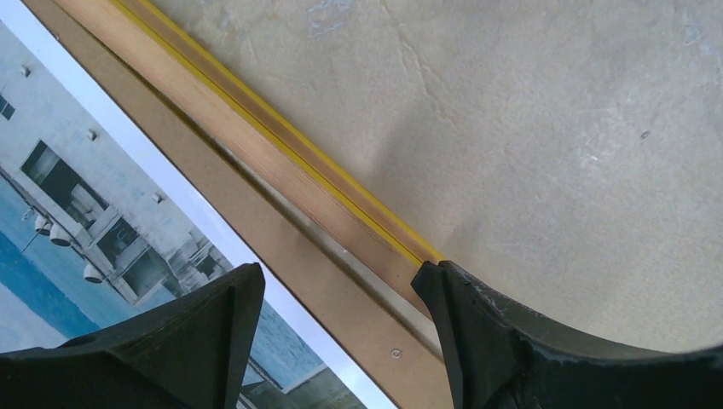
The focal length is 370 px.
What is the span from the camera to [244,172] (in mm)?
166

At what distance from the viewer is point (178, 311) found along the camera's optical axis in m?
0.09

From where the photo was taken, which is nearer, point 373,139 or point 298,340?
point 373,139

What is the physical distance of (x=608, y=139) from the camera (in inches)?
5.54

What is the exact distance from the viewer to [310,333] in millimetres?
182

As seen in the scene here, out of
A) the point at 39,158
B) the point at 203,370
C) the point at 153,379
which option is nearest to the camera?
the point at 153,379

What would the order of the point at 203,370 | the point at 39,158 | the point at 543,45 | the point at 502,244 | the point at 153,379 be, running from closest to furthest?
the point at 153,379
the point at 203,370
the point at 543,45
the point at 502,244
the point at 39,158

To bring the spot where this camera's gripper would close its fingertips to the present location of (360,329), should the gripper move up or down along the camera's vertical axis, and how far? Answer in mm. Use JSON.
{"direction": "down", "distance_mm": 34}

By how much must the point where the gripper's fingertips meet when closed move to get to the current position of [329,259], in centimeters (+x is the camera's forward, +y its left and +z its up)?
(2.2, 1.0, 0.1)

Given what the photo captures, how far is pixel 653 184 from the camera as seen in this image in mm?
143

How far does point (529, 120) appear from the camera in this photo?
14.3 centimetres

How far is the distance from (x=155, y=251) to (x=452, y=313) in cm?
14.9

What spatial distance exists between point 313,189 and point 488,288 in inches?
3.13

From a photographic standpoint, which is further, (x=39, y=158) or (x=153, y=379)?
(x=39, y=158)

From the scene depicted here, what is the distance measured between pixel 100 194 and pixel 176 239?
4.4 centimetres

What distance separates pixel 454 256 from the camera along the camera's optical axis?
6.43 inches

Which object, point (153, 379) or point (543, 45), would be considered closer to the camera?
point (153, 379)

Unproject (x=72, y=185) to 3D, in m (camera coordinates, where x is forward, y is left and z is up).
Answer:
(0.180, 0.147, 0.011)

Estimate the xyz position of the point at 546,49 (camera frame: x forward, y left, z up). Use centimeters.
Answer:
(13.6, -6.7, 5.9)

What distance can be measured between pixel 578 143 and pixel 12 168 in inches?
10.45

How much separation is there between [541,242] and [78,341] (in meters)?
0.16

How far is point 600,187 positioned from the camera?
146 millimetres

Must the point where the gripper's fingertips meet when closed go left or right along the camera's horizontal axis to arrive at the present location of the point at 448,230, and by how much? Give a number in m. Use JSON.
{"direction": "right", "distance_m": 0.044}

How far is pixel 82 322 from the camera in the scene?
0.20 m

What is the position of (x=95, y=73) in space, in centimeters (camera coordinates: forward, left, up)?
(16.3, 12.2, 6.1)

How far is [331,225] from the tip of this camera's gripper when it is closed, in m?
0.02

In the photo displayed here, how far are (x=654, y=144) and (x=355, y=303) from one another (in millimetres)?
140
